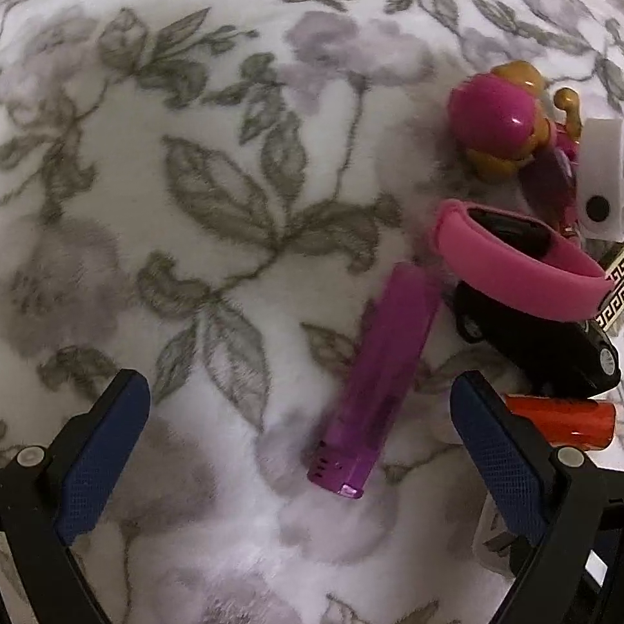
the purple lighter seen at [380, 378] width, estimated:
2.1 cm
